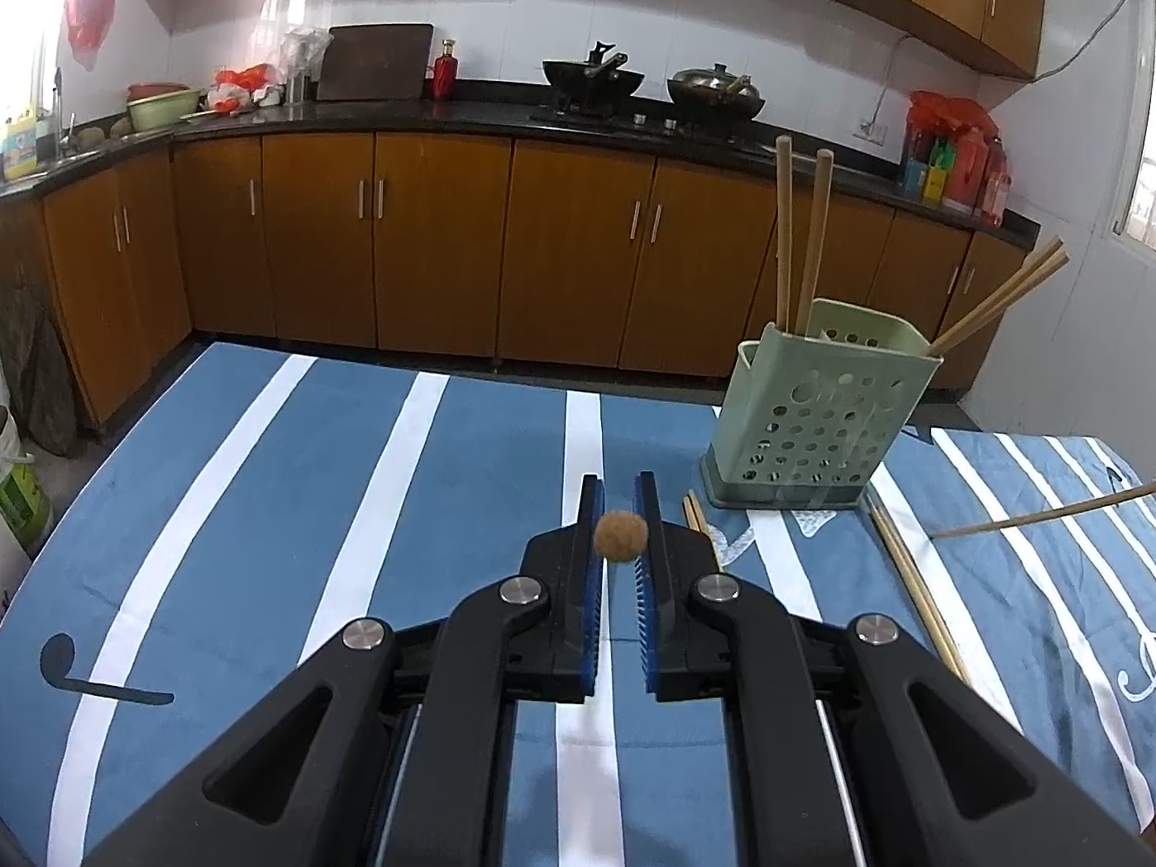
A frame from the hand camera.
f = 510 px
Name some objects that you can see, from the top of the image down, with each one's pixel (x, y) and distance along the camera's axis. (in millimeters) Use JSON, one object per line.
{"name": "dark cutting board", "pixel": [375, 61], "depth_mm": 1459}
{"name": "red bottle", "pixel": [445, 66], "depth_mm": 1501}
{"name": "red plastic bag", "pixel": [253, 78], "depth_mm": 1360}
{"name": "black wok", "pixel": [588, 85], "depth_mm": 1334}
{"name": "metal lidded pan", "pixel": [715, 92], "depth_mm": 1381}
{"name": "red plastic bag", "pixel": [938, 114], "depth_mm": 1619}
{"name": "red bottle", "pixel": [997, 184], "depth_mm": 1485}

